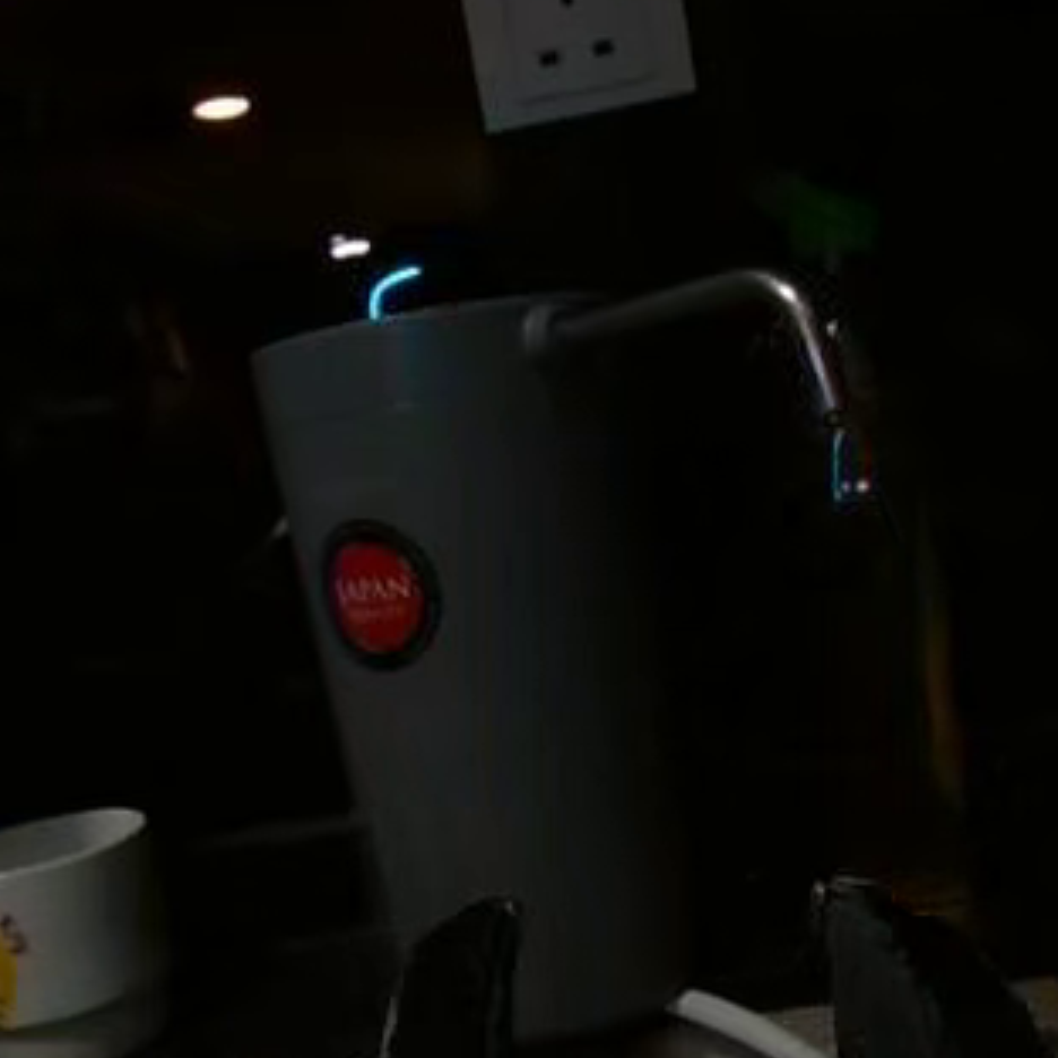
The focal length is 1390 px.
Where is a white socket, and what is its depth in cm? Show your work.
Pixel: (567, 22)
Edges: (470, 37), (684, 2)
Size in the image = sqrt((684 - 470)^2 + (37 - 2)^2) = 217 px
Actual size ≈ 8.0 cm
Distance from the camera = focal length * actual size / size in the image = 1390 * 8.0 / 217 = 51.2 cm
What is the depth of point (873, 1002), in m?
0.097
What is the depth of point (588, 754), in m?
0.446
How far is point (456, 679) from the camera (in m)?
0.434
